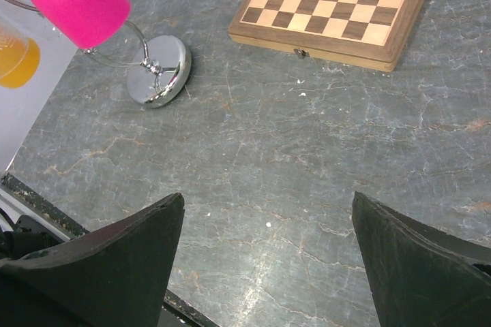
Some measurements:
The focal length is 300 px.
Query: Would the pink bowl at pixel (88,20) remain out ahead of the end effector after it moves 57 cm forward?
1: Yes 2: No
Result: 2: No
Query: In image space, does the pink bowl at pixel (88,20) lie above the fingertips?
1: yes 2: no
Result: 1: yes
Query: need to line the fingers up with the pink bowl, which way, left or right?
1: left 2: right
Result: 1: left
